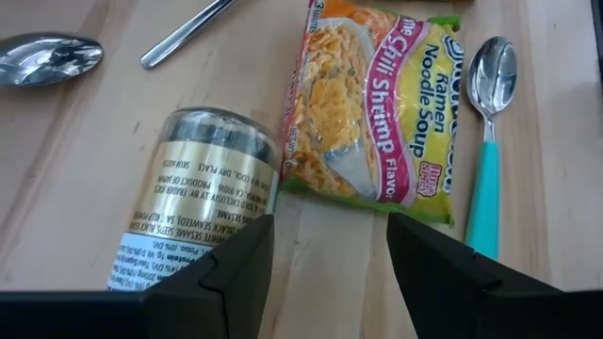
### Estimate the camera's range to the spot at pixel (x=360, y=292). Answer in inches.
6.7 inches.

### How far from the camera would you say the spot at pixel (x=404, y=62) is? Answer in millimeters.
172 millimeters.

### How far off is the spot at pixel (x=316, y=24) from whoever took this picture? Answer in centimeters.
17.5 centimeters.

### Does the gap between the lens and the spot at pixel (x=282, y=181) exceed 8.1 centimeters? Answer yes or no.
Yes.

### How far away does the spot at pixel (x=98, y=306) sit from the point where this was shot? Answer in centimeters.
3.6 centimeters.

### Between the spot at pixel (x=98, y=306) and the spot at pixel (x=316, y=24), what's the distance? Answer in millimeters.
175 millimeters.

